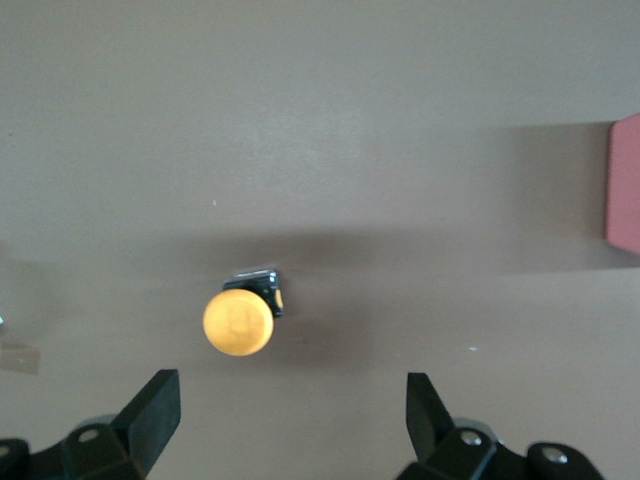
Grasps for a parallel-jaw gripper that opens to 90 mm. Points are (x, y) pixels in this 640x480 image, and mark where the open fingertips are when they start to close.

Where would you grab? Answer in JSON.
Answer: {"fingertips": [[203, 284], [287, 331]]}

